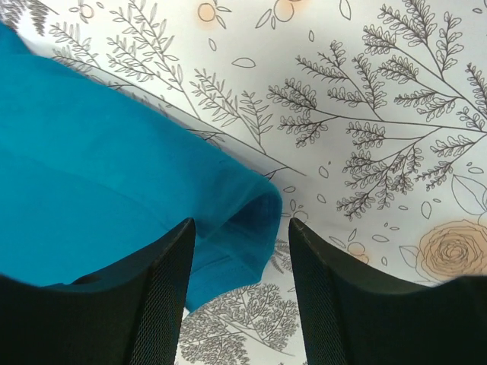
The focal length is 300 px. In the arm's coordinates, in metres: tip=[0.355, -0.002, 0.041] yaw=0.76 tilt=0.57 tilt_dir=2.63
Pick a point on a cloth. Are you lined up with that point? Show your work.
Cloth: pixel (100, 174)
Spot straight below the gripper: (247, 210)
Offset right in the picture ~ -0.085 m
Offset up in the picture ~ 0.016 m
Picture right, in the arm's axes = (cos(yaw), sin(yaw)) = (cos(0.76), sin(0.76)) = (0.725, 0.689)
Picture up, in the arm's axes = (-sin(yaw), cos(yaw)) = (-0.689, 0.725)
Move = offset right * picture right + offset up * picture up = -0.085 * (0.725, 0.689) + 0.016 * (-0.689, 0.725) = (-0.073, -0.047) m
Target = tip + move = (0.355, -0.002) + (-0.073, -0.047) = (0.282, -0.049) m
Length of the move = sqrt((-0.073)**2 + (-0.047)**2) = 0.087 m
Lined up (within 0.02 m)? 0.087 >= 0.02, so no
